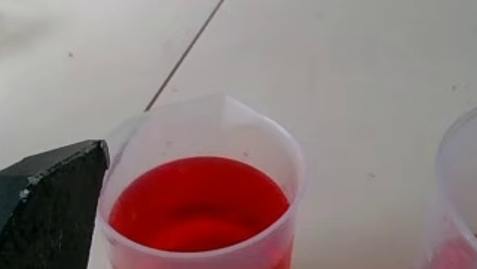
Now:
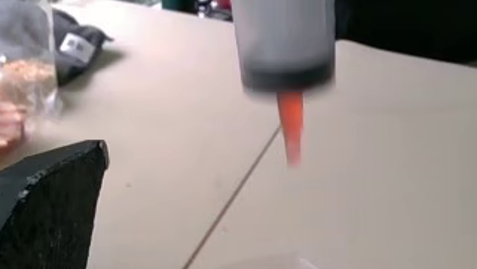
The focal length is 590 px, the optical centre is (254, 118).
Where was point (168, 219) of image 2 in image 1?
[113, 85]
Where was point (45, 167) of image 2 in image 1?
on the gripper
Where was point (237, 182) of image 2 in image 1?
[187, 41]
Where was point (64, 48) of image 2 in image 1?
out of view
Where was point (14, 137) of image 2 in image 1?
out of view
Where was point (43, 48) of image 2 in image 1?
out of view
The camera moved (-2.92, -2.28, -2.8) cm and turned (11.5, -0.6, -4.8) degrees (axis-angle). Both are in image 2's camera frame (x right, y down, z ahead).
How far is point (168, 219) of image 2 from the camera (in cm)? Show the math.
Same point in image 1: (113, 85)
Lens distortion: small
With the camera's turn undone = (113, 85) rotated by (-11.5, 0.6, 4.8) degrees = (117, 192)
Disparity in x = 117 - 168 = -51 px
Pixels from centre = 117 - 254 = -137 px
Depth = (focal length · move right - pixels from centre · move ahead) / disparity = (590 · (-2.92) - (-137) · (-2.8)) / (-51) = (-1722.8 - 383.6) / (-51) = -2106.4 / (-51) = 41.3 cm
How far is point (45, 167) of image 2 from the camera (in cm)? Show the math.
Same point in image 1: it moves with the camera, so can't triangulate
Estimated depth ≈ 8.1 cm
